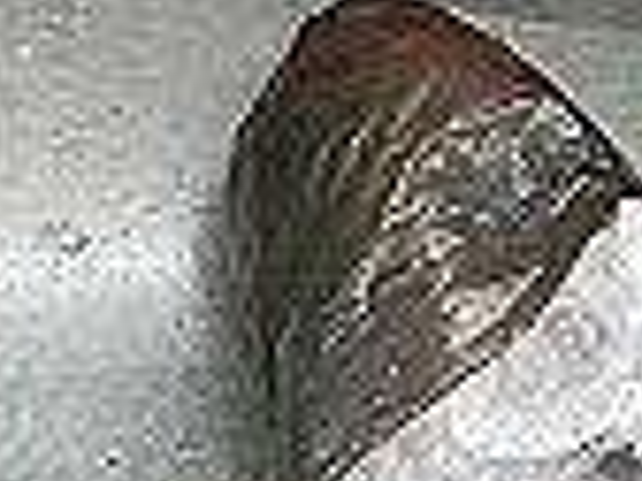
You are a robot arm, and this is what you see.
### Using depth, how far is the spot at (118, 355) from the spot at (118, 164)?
About 5.6 inches, straight-line.

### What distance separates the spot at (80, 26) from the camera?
The camera is 22.5 inches from the spot at (80, 26).

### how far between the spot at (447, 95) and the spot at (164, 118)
10.9 inches

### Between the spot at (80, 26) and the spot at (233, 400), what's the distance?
Around 12.3 inches, point to point.

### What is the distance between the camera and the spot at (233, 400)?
The camera is 20.3 inches from the spot at (233, 400).

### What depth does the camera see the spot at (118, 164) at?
It's about 21.6 inches away.

